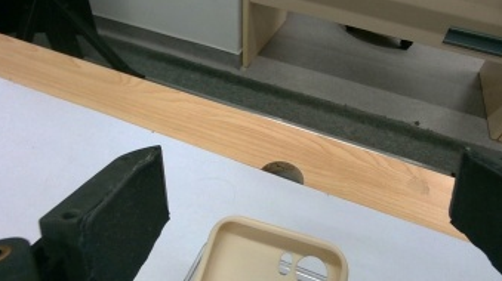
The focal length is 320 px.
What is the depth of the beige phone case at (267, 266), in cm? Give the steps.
Actual size ≈ 8.1 cm
Edges: (200, 266), (347, 266)
Apparent size = 347 - 200 = 147 px
Distance = focal length · actual size / apparent size = 320 · 8.1 / 147 = 17.6 cm
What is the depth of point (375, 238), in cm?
28.5
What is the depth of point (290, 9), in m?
1.311
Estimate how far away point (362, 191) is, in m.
0.347
